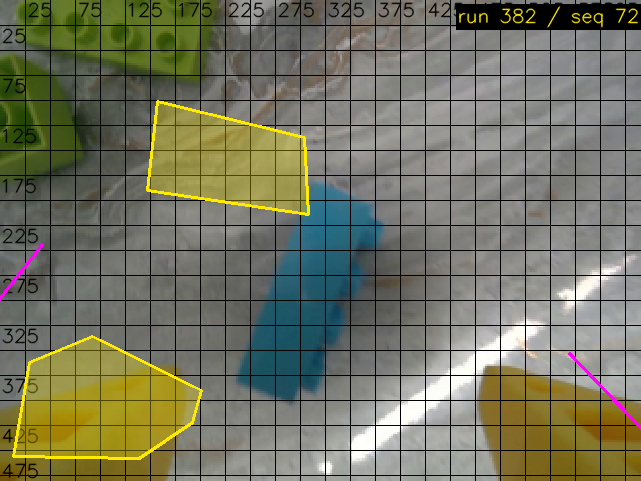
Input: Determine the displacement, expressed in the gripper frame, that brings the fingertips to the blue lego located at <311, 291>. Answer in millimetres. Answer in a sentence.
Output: I'd say 6 mm left, 10 mm up and 27 mm forward.
